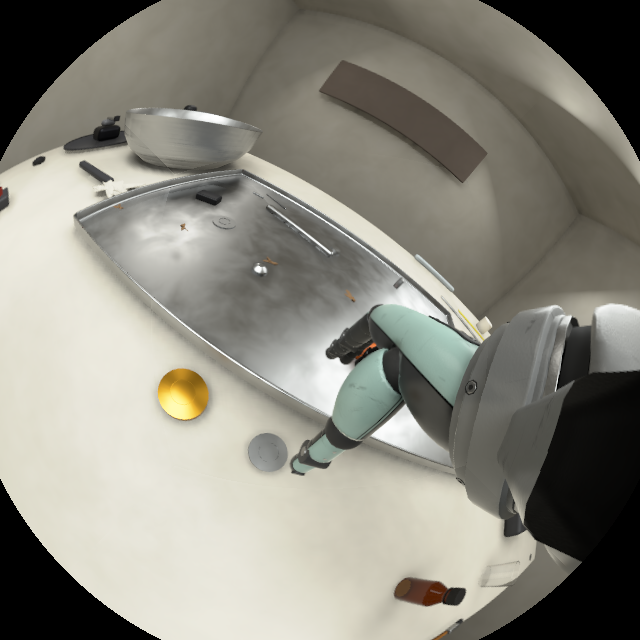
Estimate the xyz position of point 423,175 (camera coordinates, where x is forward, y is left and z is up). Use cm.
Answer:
(155.2, -98.0, 136.8)

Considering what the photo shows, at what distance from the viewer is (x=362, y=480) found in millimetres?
220

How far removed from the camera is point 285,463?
196 mm

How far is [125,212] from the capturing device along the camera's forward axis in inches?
10.29

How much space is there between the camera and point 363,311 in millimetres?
441

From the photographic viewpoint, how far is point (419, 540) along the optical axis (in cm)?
17.6

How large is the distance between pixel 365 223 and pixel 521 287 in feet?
7.279

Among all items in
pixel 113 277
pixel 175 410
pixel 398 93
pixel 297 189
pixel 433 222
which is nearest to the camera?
pixel 175 410

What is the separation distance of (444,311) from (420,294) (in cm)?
13.2

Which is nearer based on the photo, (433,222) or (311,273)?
(311,273)

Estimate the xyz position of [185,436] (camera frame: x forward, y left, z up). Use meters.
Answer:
(0.162, 0.133, -0.115)

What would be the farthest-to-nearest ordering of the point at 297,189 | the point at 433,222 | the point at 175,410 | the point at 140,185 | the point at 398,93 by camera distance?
the point at 433,222 → the point at 398,93 → the point at 297,189 → the point at 140,185 → the point at 175,410

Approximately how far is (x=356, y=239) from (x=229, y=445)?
0.670 meters

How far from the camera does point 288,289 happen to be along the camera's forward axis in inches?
14.33

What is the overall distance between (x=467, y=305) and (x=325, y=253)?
2.455m

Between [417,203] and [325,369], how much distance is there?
6.913 ft

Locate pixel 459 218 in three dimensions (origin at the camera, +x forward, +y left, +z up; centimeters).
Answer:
(167.4, -139.7, 101.7)

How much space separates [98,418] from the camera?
0.374 feet

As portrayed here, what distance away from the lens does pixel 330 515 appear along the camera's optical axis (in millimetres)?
173

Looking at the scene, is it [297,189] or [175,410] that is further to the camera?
[297,189]

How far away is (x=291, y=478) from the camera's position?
188 mm

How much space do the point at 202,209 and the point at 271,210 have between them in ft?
0.608

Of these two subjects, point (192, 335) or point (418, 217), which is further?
point (418, 217)
